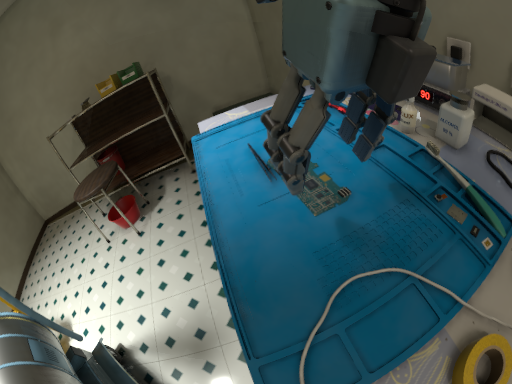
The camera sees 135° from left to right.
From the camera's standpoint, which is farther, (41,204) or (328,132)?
(41,204)

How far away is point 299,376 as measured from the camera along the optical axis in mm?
124

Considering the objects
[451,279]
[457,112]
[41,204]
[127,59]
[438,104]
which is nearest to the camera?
[451,279]

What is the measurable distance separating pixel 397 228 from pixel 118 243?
167.1 centimetres

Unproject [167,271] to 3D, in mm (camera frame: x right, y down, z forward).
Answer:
(-491, 441, 1081)

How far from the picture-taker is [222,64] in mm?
1783

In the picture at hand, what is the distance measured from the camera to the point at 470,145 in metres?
0.25

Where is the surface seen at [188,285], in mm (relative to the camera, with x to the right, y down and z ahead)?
(-340, 472, 990)

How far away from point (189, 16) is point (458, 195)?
2144mm

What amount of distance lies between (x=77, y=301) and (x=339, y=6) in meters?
1.79

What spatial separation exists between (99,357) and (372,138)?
3.942 ft

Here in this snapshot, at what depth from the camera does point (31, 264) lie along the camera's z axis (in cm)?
143.4

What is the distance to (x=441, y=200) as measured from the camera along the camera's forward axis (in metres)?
0.20

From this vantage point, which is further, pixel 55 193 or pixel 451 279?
pixel 55 193

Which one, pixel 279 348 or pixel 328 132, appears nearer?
pixel 279 348

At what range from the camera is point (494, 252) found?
128 millimetres

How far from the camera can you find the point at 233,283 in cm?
20.7

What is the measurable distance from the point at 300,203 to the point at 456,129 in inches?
11.73

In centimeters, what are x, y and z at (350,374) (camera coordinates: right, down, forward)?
(7.4, 14.3, 11.6)

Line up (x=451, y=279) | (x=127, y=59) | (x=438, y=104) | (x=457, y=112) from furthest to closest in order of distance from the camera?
(x=127, y=59), (x=438, y=104), (x=457, y=112), (x=451, y=279)

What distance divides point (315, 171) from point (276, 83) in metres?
1.84

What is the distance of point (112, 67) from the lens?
143.3 centimetres

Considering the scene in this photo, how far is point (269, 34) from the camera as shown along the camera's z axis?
4.774 feet
